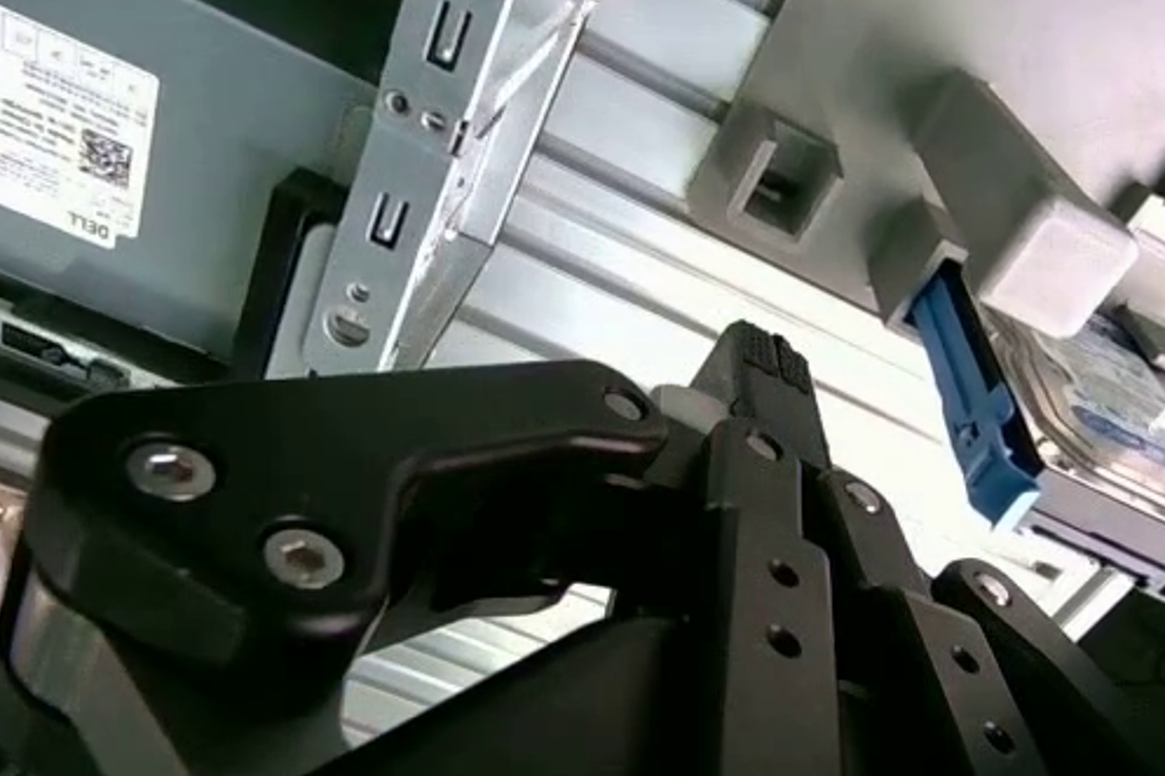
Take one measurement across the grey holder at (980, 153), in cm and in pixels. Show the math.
Real size ≈ 2.9 cm
Opposite edges: (962, 245), (1051, 159)
Size in the image = √((1051 - 962)² + (245 - 159)²) = 124 px
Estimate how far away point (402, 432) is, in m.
0.091
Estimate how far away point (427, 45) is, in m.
0.162
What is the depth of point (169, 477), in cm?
7.3
